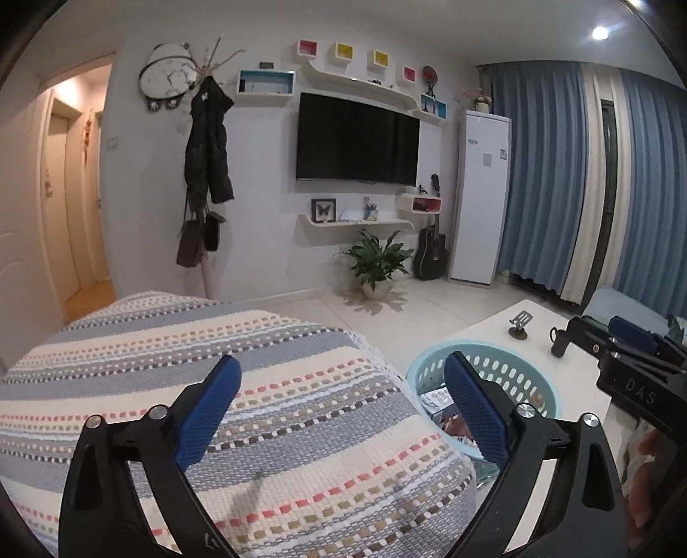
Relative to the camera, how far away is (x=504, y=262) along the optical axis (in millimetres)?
2434

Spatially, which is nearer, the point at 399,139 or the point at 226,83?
the point at 226,83

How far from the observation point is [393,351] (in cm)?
147.6

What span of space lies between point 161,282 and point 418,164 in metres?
2.286

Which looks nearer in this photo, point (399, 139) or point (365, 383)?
point (365, 383)

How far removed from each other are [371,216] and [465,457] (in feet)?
6.562

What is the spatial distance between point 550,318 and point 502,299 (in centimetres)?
122.2

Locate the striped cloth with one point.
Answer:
(279, 429)

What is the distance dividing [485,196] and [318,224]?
1572 millimetres

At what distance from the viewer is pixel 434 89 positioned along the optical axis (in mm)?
1931

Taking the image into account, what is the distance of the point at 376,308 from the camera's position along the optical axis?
1.947m

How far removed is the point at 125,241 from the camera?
123.2 cm

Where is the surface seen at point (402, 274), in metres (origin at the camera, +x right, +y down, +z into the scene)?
(0.568, -0.095, 2.502)

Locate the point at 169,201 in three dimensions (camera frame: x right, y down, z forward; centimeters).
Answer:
(-106.8, -50.9, 131.1)

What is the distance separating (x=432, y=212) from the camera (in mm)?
2214

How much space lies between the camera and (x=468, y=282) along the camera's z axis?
245.7 centimetres

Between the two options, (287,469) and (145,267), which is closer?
(287,469)

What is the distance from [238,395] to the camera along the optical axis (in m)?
0.231
